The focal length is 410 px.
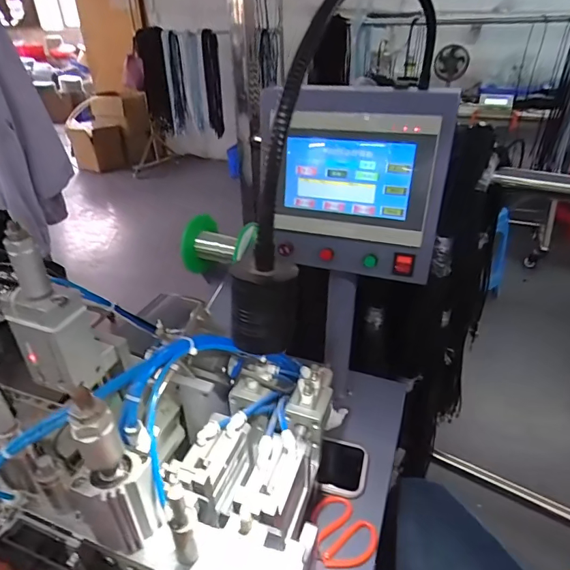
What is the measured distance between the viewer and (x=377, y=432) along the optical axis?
2.149 feet

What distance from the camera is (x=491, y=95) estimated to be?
202.0cm

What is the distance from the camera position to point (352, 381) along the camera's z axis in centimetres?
72.4

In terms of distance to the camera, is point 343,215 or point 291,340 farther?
point 291,340

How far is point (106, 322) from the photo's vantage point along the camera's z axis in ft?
6.355

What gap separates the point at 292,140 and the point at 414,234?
184 mm

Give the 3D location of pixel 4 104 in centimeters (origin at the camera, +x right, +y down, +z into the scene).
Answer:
(-84.1, -54.1, 124.1)

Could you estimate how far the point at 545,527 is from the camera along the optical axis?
108.9cm

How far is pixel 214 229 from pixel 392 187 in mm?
212

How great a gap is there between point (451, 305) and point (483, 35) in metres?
1.750

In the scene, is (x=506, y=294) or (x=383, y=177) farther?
(x=506, y=294)

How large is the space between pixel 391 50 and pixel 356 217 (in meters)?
1.964

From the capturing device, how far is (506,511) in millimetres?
1135

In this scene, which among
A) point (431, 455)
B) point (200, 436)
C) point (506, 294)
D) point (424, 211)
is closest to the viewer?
point (200, 436)

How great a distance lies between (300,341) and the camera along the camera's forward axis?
30.69 inches

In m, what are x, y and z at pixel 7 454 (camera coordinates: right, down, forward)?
(-0.182, 0.111, 0.272)

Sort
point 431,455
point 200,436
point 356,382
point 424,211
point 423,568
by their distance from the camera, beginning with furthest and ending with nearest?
point 431,455 > point 356,382 > point 423,568 > point 424,211 > point 200,436

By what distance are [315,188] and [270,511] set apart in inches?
13.87

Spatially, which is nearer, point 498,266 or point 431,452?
point 431,452

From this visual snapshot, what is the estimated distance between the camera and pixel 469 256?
80.1cm

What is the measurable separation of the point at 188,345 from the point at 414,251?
0.294 meters

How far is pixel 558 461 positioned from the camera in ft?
4.640

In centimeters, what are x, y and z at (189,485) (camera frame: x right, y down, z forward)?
(-8.8, 18.4, 38.0)
